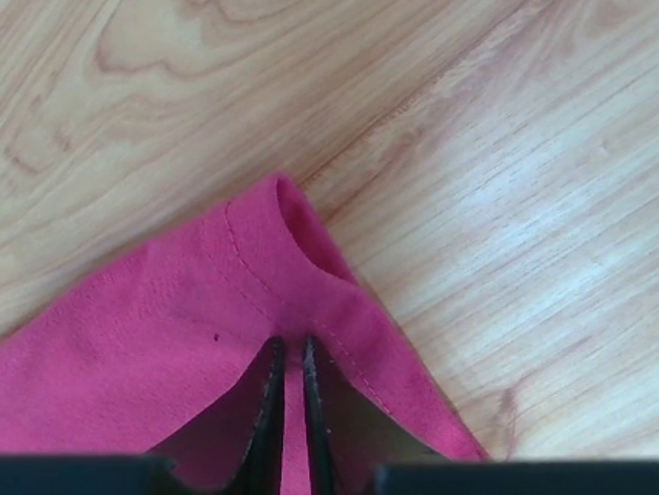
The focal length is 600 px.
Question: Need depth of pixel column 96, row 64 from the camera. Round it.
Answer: 0.13m or so.

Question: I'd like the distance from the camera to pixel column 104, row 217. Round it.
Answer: That's 0.14m.

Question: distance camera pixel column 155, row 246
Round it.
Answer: 0.14m or so.

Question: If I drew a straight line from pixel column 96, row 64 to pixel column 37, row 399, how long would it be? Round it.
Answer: approx 0.09m

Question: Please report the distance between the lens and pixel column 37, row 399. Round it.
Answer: Pixel column 37, row 399 sits about 0.16m away.

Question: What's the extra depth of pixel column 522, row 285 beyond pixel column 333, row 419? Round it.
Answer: That's about 0.05m.

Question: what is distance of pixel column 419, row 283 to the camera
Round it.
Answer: Somewhere near 0.14m.

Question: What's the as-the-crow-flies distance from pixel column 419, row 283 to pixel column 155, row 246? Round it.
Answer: Roughly 0.06m in a straight line.

